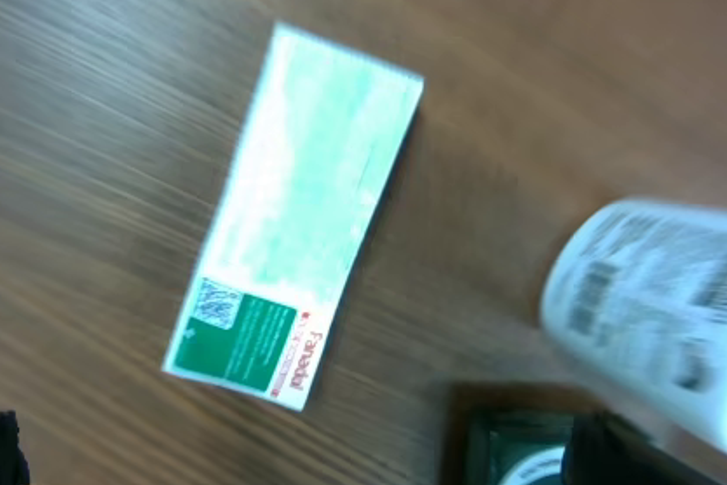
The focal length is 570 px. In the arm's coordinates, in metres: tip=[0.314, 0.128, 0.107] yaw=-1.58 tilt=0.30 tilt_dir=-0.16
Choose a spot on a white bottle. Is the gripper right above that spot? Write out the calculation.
White bottle: at (699, 293)
Where the gripper would land: (280, 294)
Error right in the image ≈ 0.110 m
Error up in the image ≈ 0.011 m
Image right, in the arm's axes = (cos(yaw), sin(yaw)) = (cos(-1.58), sin(-1.58)) = (-0.009, -1.000)
Image up, in the arm's axes = (-sin(yaw), cos(yaw)) = (1.000, -0.009)
Move = error right × image right + error up × image up = 0.110 × (-0.009, -1.000) + 0.011 × (1.000, -0.009) = (0.010, -0.110) m
New position = tip + move = (0.314, 0.128) + (0.010, -0.110) = (0.324, 0.018) m
Length of the move = √(0.010² + (-0.110)²) = 0.110 m
Lined up (within 0.02 m)? 0.110 ≥ 0.02, so no
